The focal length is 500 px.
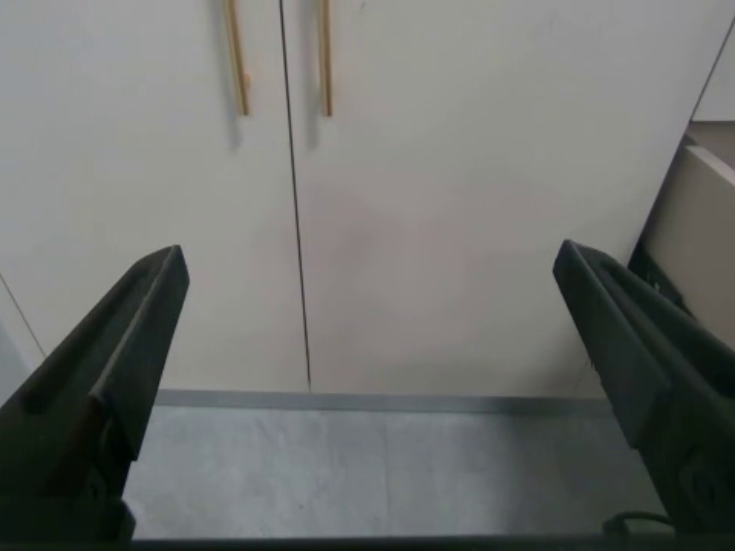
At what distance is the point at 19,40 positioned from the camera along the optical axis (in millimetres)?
422

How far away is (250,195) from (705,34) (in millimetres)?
440

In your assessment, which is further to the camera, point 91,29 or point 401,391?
point 401,391

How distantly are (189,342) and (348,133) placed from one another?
36.1 centimetres

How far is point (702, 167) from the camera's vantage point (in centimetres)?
49.9

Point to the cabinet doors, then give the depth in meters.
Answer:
[463,199], 0.535 meters

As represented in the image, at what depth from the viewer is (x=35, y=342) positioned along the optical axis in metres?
0.653

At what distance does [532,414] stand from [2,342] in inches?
31.00

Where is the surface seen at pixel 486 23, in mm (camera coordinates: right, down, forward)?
(101, -215, 428)

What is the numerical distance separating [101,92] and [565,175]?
464 millimetres

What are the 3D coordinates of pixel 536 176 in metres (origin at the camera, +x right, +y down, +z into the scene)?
(0.173, -0.102, 0.521)

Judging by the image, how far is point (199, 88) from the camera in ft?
1.485

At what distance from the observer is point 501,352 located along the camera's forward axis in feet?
2.237

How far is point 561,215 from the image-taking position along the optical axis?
551 millimetres

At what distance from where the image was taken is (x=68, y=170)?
0.500 meters

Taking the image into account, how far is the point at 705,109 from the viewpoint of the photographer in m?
0.481

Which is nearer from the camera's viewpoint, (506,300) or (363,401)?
(506,300)

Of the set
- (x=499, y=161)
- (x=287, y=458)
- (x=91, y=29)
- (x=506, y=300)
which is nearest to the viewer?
(x=91, y=29)
